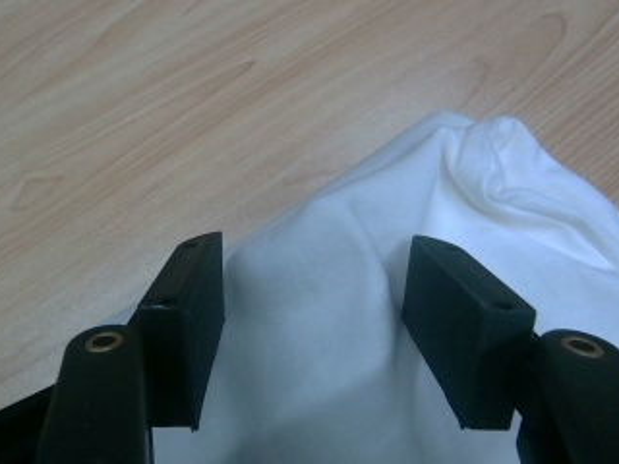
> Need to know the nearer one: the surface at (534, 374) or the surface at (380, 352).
the surface at (534, 374)
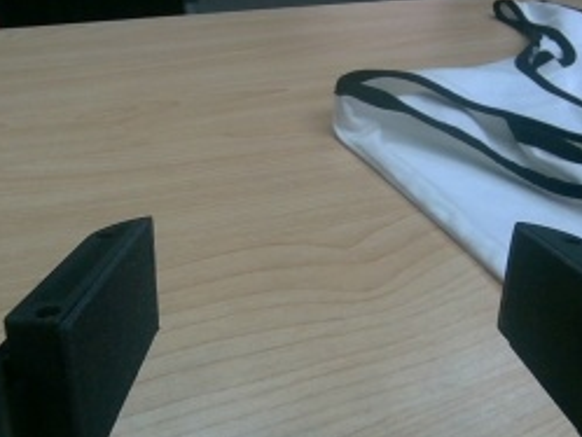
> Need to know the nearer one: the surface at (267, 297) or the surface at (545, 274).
the surface at (545, 274)
